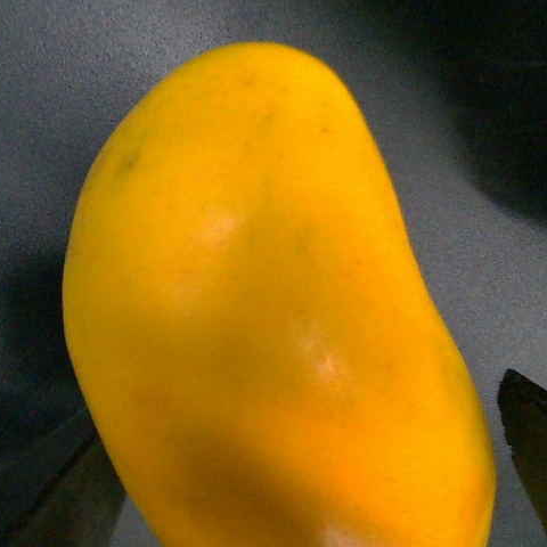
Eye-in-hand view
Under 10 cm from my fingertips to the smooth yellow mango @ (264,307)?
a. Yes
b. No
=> a.
